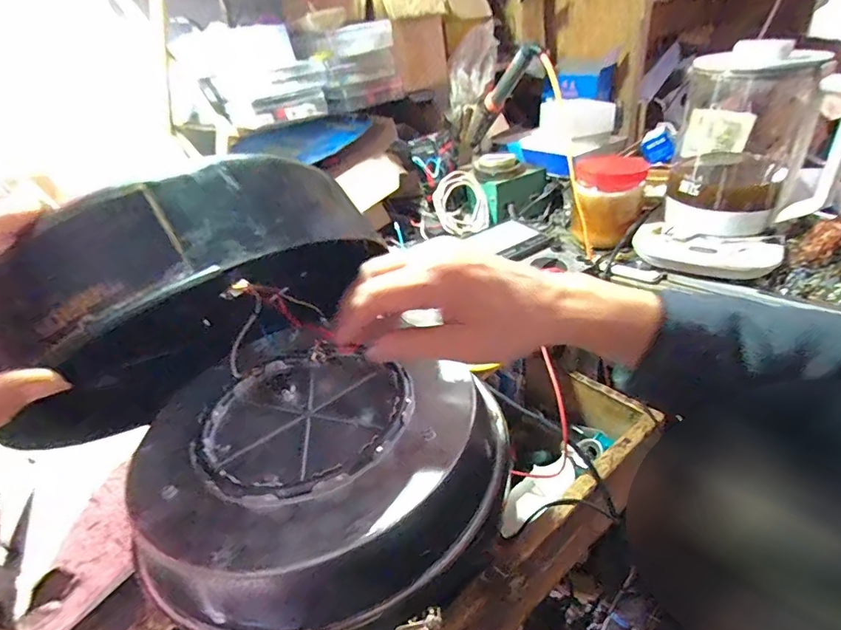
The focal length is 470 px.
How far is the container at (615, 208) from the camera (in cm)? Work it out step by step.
Edge pixels: (609, 153), (609, 249)
Actual size ≈ 13.7 cm
Size in pixels = 249 − 153 = 96 px
Distance from the camera = focal length × actual size ÷ size in pixels = 470 × 13.7 ÷ 96 = 67.1 cm
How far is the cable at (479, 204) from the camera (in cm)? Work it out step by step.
Edge pixels: (460, 170), (460, 236)
Actual size ≈ 10.7 cm
Size in pixels = 236 − 170 = 66 px
Distance from the camera = focal length × actual size ÷ size in pixels = 470 × 10.7 ÷ 66 = 76.2 cm
